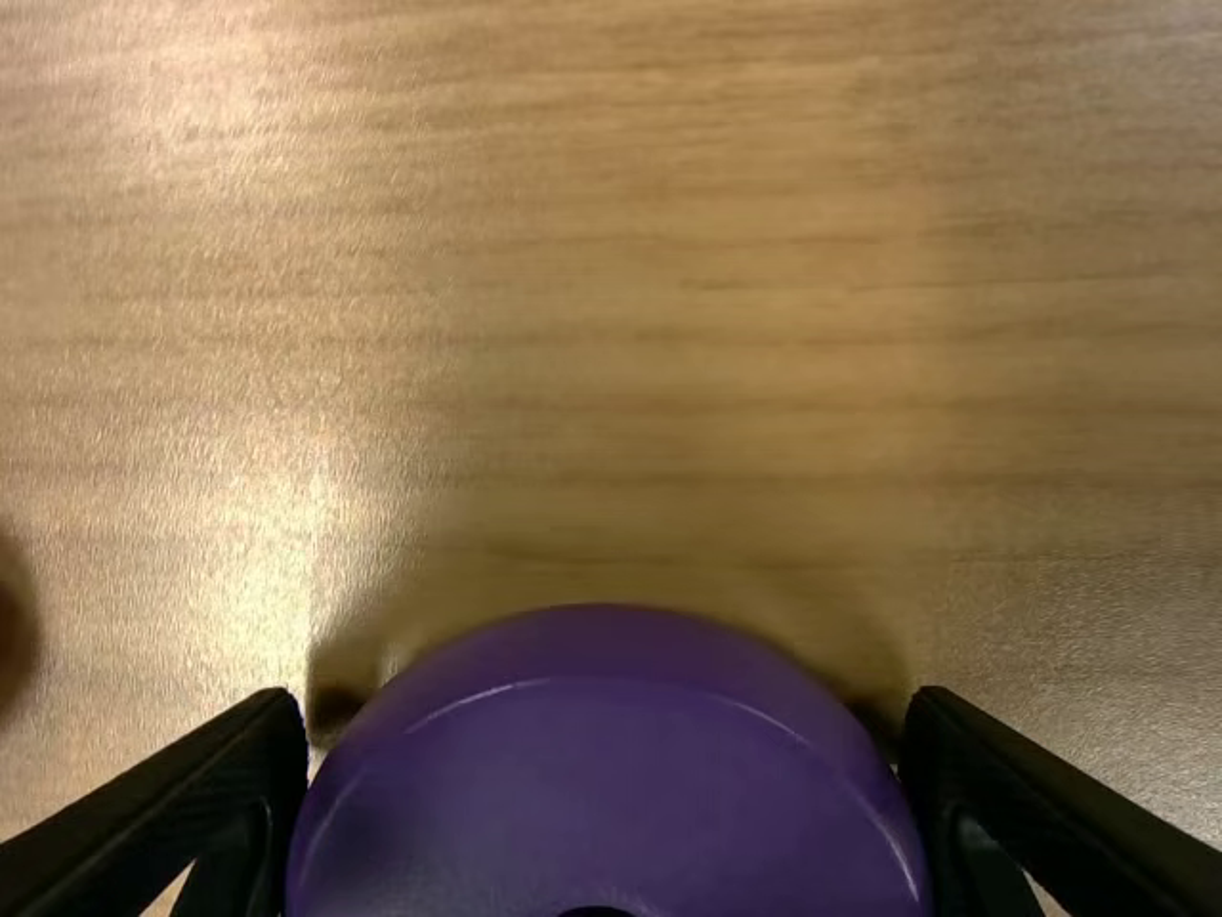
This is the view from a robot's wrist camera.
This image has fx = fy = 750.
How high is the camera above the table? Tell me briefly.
It's 9.2cm up.

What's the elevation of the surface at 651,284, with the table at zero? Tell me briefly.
It's 0.0cm up.

